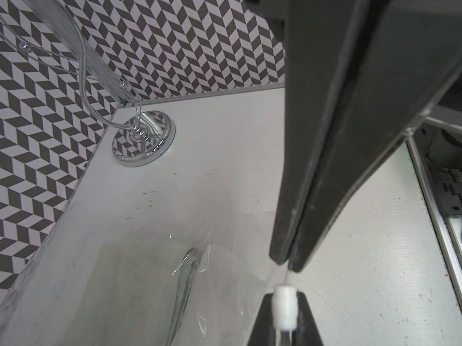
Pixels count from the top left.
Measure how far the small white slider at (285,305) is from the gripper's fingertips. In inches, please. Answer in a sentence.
The gap between the jaw tips and the small white slider at (285,305) is about 1 inch.
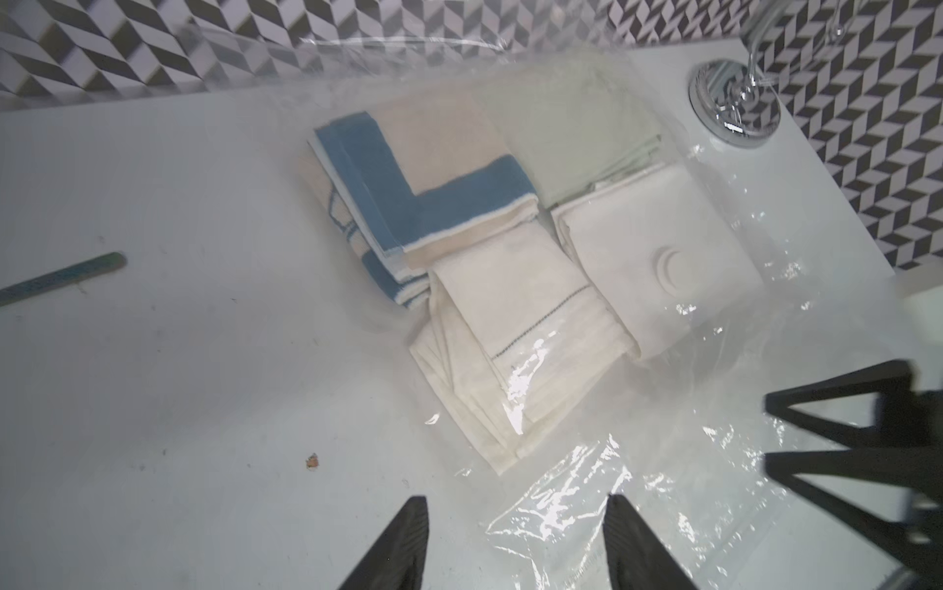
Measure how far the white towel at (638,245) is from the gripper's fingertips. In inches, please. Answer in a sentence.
The gap between the jaw tips and the white towel at (638,245) is about 14 inches.
